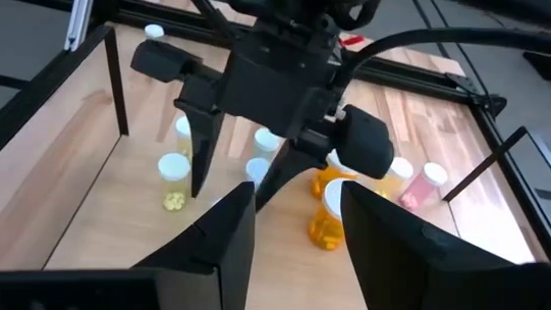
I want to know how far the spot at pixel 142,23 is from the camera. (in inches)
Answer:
About 23.4 inches
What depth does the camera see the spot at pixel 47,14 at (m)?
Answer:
About 1.942 meters
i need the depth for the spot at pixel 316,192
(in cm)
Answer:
About 37.5 centimeters
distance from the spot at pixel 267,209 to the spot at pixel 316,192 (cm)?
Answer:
About 6.1 centimeters
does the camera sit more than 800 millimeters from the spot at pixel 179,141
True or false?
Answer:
False
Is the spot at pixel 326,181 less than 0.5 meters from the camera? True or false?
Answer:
True
